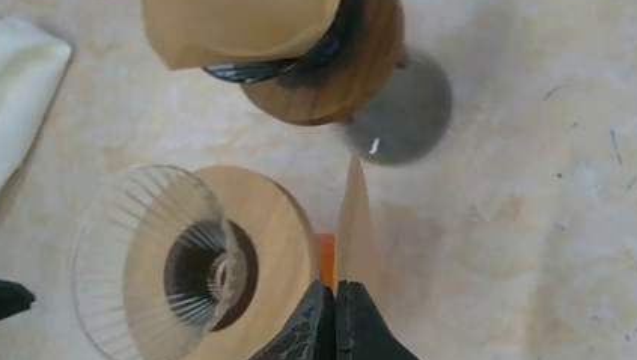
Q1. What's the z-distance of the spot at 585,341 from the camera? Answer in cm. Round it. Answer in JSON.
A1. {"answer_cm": 39}

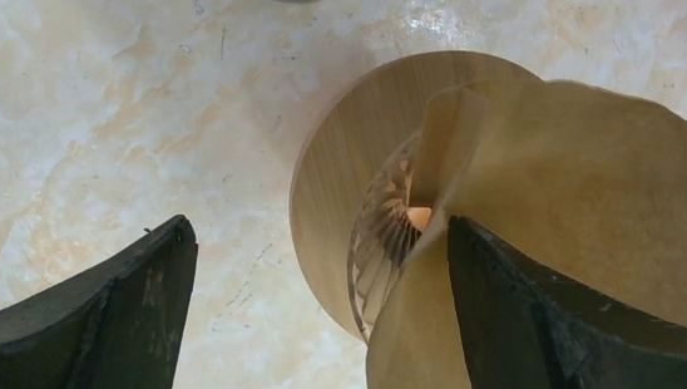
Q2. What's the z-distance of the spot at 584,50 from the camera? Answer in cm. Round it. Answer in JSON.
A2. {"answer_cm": 35}

